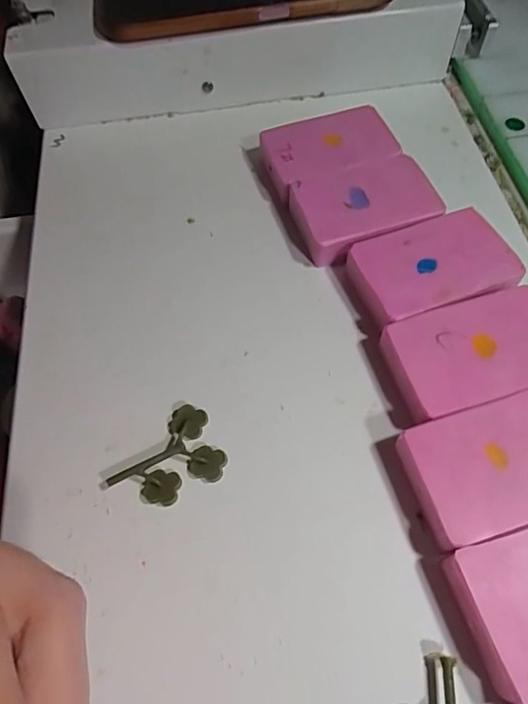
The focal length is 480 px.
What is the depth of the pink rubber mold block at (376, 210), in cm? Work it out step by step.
Edge pixels: (298, 231), (424, 173)
Real span ~ 7.0 cm
Span in pixels = sqrt((424 - 298)**2 + (231 - 173)**2) = 139 px
Distance from the camera = focal length * real span / span in pixels = 480 * 7.0 / 139 = 24.2 cm
